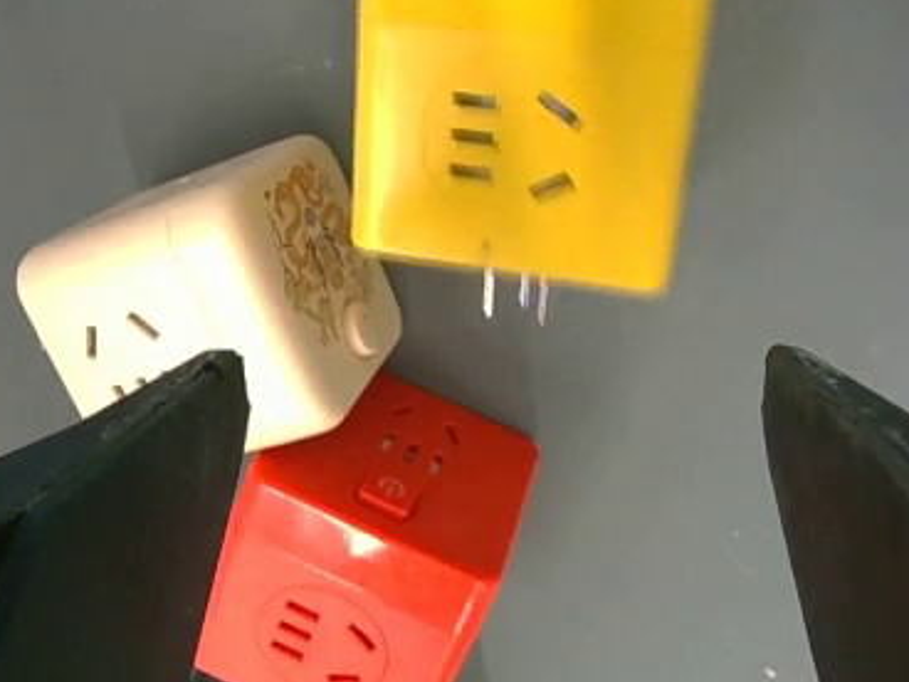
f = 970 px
Query: If the photo were rotated 180 degrees, which side of the yellow plug would the red cube socket be on, left or right?
Result: Right
Query: Sweeping your eyes across the image from left to right, which do you reach first, the red cube socket or the yellow plug?
Result: The red cube socket
Query: If this image were a map with north pointing up, which of the yellow plug or the red cube socket would lie further north?
Result: The yellow plug
